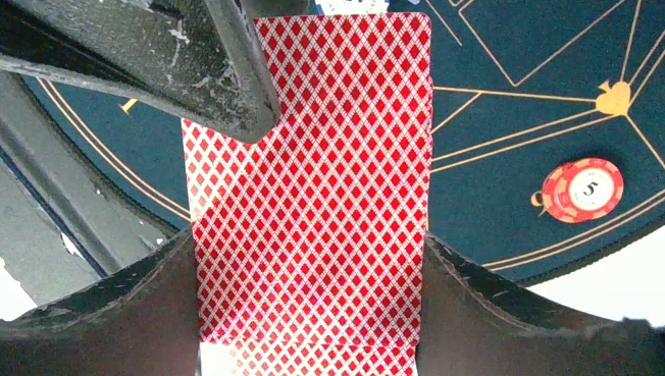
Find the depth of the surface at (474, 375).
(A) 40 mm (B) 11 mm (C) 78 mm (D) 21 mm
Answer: C
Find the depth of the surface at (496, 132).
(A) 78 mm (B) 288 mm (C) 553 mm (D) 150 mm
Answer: B
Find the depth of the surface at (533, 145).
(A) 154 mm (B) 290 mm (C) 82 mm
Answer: B
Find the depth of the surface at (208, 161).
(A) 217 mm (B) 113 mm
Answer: B
